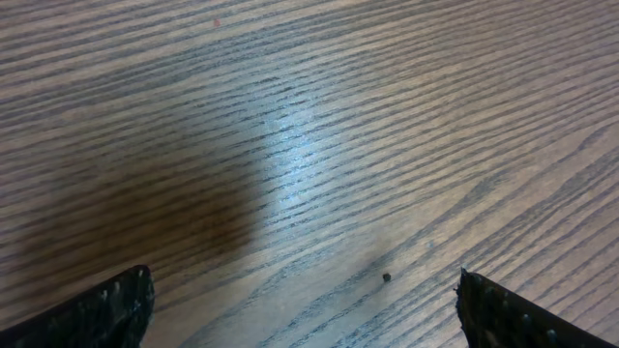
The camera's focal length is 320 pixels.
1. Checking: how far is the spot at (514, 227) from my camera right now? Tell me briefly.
The spot at (514, 227) is at a depth of 0.154m.
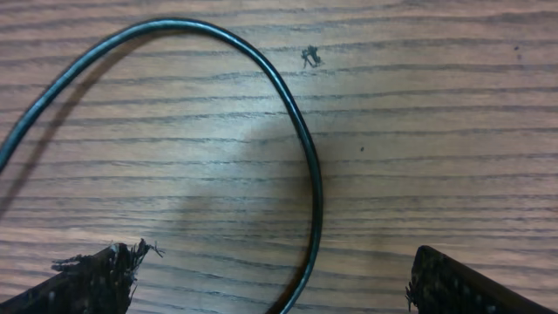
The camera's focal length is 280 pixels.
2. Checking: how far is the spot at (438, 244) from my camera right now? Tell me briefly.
The spot at (438, 244) is at a depth of 0.133m.
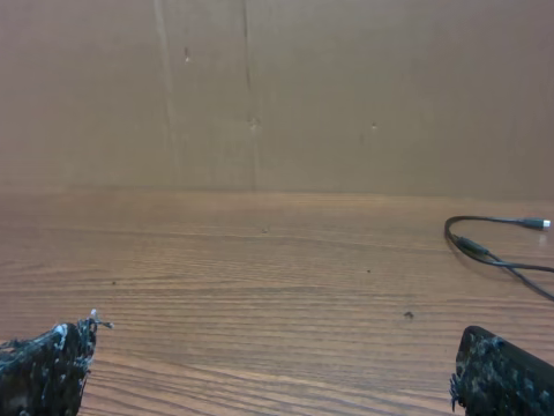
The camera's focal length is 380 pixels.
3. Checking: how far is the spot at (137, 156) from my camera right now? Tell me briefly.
The spot at (137, 156) is at a depth of 0.678m.
